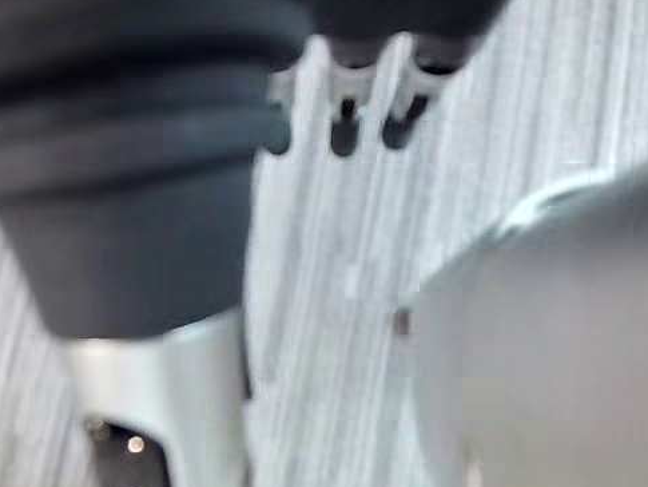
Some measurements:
Range to the spot at pixel (x=34, y=440)?
Options: 5.174 metres | 1.380 metres | 0.712 metres | 2.672 metres
0.712 metres
Could you estimate how far the spot at pixel (x=508, y=27) is from the camera?
Options: 1.165 metres | 0.564 metres | 2.407 metres
0.564 metres
In the actual world, the spot at pixel (x=340, y=232) is how far from the spot at pixel (x=254, y=15)?
Options: 0.531 metres | 0.270 metres | 1.047 metres
0.531 metres
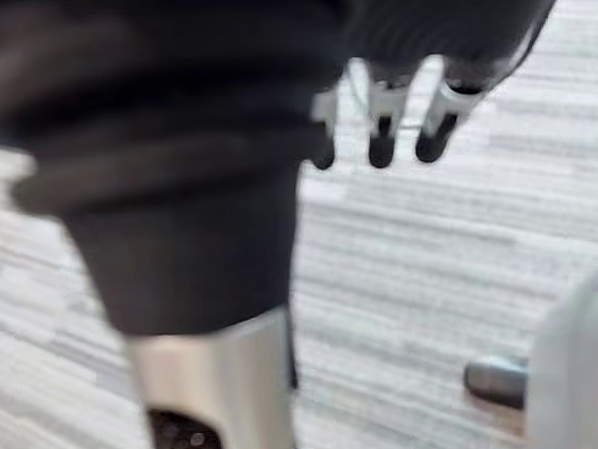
Range to the spot at pixel (x=572, y=249)?
Options: 0.476 metres | 0.179 metres | 0.292 metres
0.476 metres
Could you estimate how far the spot at pixel (x=241, y=154) is from the camera?
Options: 0.068 metres | 0.044 metres
0.044 metres
In the actual world, the spot at pixel (x=409, y=254) is how far from the spot at pixel (x=572, y=249)?
Options: 0.219 metres | 0.112 metres
0.219 metres
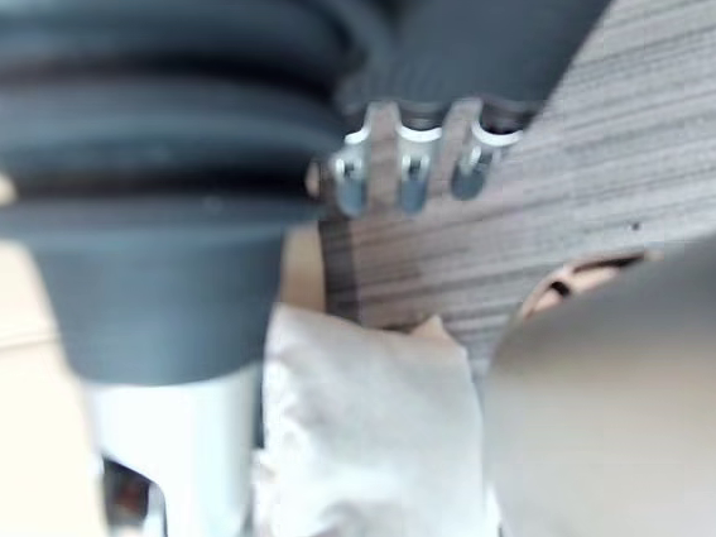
Range to the spot at pixel (x=504, y=8)?
Options: 0.048 metres | 0.069 metres | 0.033 metres
0.069 metres
Could you estimate how far the spot at pixel (x=681, y=138) is from the camera?
Options: 0.248 metres | 0.061 metres | 0.123 metres | 0.498 metres
0.498 metres
In the actual world, the spot at pixel (x=681, y=138) is how far from the spot at pixel (x=361, y=308)?
Options: 0.482 metres | 1.006 metres
0.482 metres
